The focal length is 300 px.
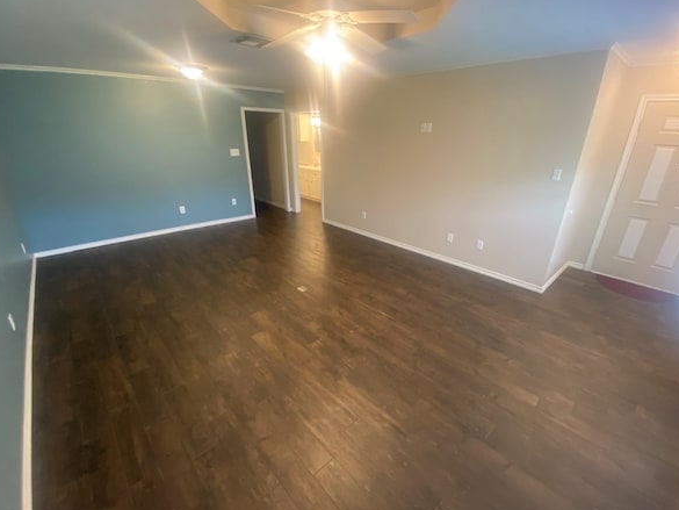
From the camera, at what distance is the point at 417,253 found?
14.6 feet

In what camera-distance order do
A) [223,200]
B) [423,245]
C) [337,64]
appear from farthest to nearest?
[223,200] → [423,245] → [337,64]

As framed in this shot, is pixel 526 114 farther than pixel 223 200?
No

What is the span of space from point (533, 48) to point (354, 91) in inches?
99.6

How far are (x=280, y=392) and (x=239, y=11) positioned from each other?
2.89 meters

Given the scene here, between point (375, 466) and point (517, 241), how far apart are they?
2884 mm

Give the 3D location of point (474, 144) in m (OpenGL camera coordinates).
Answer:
(1.57, 1.28, -3.52)

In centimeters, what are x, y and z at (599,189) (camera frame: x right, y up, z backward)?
(313, 78, -363)

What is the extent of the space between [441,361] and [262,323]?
1.60 m

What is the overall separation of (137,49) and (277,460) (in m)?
3.85

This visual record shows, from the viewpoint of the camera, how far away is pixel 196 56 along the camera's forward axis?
3.31m

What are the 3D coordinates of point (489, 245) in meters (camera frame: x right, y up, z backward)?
(1.83, 0.11, -3.69)

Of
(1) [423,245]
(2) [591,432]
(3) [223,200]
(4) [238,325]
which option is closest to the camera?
(2) [591,432]

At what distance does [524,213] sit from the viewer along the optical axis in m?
3.32

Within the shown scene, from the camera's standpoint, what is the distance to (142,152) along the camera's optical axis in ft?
15.3

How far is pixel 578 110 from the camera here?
277cm

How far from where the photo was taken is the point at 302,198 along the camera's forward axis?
26.3 feet

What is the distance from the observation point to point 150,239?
4917mm

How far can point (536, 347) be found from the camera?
100 inches

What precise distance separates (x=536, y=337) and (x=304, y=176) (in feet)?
21.3

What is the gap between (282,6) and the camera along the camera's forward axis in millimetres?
2271

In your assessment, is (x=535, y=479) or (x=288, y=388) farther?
(x=288, y=388)

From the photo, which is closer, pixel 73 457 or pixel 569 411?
pixel 73 457
